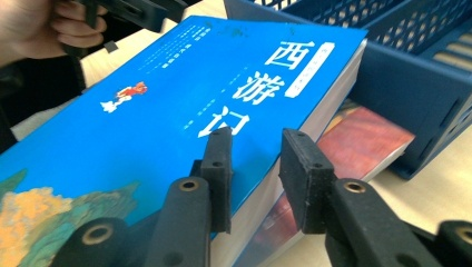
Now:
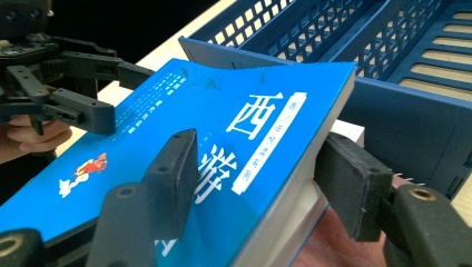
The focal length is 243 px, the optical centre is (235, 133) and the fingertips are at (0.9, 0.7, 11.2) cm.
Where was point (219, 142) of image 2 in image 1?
[261, 70]
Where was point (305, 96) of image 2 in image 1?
[333, 45]
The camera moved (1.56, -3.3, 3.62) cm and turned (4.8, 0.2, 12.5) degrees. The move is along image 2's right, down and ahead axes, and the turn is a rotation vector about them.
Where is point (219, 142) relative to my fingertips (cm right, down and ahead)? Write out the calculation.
Same point in image 1: (261, 70)
Lens distortion: small
With the camera's turn undone = (261, 70) rotated by (-4.8, -0.2, -12.5) degrees = (248, 87)
Disparity in y = 87 - 142 = -55 px
Pixels from centre = 87 - 133 = -46 px
Depth = (focal length × move down - pixels from centre × move ahead) / disparity = (243 × (-3.3) - (-46) × 3.62) / (-55) = (-801.9 - (-166.52)) / (-55) = -635.38 / (-55) = 11.6 cm
Right of the camera = (x - centre x) × depth / focal length = (219 - 235) × 11.6 / 243 = -0.8 cm
Down from the camera = (y - centre y) × depth / focal length = (142 - 133) × 11.6 / 243 = 0.4 cm
Offset = (right, down, depth) - fingertips = (-0.8, 0.4, 11.6) - (0.9, 0.7, 11.2) = (-1.7, -0.3, 0.4) cm
Between the fingers? yes
